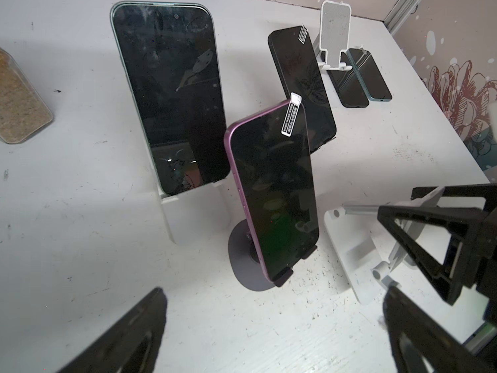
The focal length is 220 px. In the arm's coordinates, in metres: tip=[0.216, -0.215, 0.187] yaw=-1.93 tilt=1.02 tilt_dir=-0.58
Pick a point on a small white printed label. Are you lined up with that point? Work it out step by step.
Small white printed label: at (291, 114)
Where the gripper would land if lowered straight down: (215, 302)
Offset right in the image ≈ 0.023 m
Offset up in the image ≈ 0.116 m
Image right, in the arm's axes = (cos(yaw), sin(yaw)) = (cos(-1.93), sin(-1.93)) = (-0.352, -0.936)
Image up, in the arm's axes = (-sin(yaw), cos(yaw)) = (0.936, -0.352)
Move = offset right × image right + offset up × image up = 0.023 × (-0.352, -0.936) + 0.116 × (0.936, -0.352) = (0.100, -0.062) m
New position = tip + move = (0.216, -0.215) + (0.100, -0.062) = (0.316, -0.277) m
Length of the move = √(0.100² + (-0.062)²) = 0.118 m
Lined up (within 0.02 m)? 0.118 ≥ 0.02, so no
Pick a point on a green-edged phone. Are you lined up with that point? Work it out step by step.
Green-edged phone: at (169, 95)
Where the gripper would land if lowered straight down: (215, 302)
Offset right in the image ≈ -0.070 m
Offset up in the image ≈ 0.137 m
Image right, in the arm's axes = (cos(yaw), sin(yaw)) = (cos(-1.93), sin(-1.93)) = (-0.352, -0.936)
Image up, in the arm's axes = (-sin(yaw), cos(yaw)) = (0.936, -0.352)
Move = offset right × image right + offset up × image up = -0.070 × (-0.352, -0.936) + 0.137 × (0.936, -0.352) = (0.153, 0.017) m
New position = tip + move = (0.216, -0.215) + (0.153, 0.017) = (0.369, -0.198) m
Length of the move = √(0.153² + 0.017²) = 0.154 m
Lined up (within 0.02 m)? 0.154 ≥ 0.02, so no
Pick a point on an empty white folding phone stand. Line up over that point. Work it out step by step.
Empty white folding phone stand: at (349, 250)
Where the gripper would land if lowered straight down: (215, 302)
Offset right in the image ≈ 0.157 m
Offset up in the image ≈ 0.054 m
Image right, in the arm's axes = (cos(yaw), sin(yaw)) = (cos(-1.93), sin(-1.93)) = (-0.352, -0.936)
Image up, in the arm's axes = (-sin(yaw), cos(yaw)) = (0.936, -0.352)
Move = offset right × image right + offset up × image up = 0.157 × (-0.352, -0.936) + 0.054 × (0.936, -0.352) = (-0.005, -0.166) m
New position = tip + move = (0.216, -0.215) + (-0.005, -0.166) = (0.211, -0.381) m
Length of the move = √((-0.005)² + (-0.166)²) = 0.166 m
Already lined up (within 0.02 m)? 0.166 ≥ 0.02, so no
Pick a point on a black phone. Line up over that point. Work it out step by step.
Black phone: at (300, 85)
Where the gripper would land if lowered straight down: (215, 302)
Offset right in the image ≈ 0.069 m
Offset up in the image ≈ 0.229 m
Image right, in the arm's axes = (cos(yaw), sin(yaw)) = (cos(-1.93), sin(-1.93)) = (-0.352, -0.936)
Image up, in the arm's axes = (-sin(yaw), cos(yaw)) = (0.936, -0.352)
Move = offset right × image right + offset up × image up = 0.069 × (-0.352, -0.936) + 0.229 × (0.936, -0.352) = (0.190, -0.145) m
New position = tip + move = (0.216, -0.215) + (0.190, -0.145) = (0.406, -0.360) m
Length of the move = √(0.190² + (-0.145)²) = 0.239 m
Already lined up (within 0.02 m)? 0.239 ≥ 0.02, so no
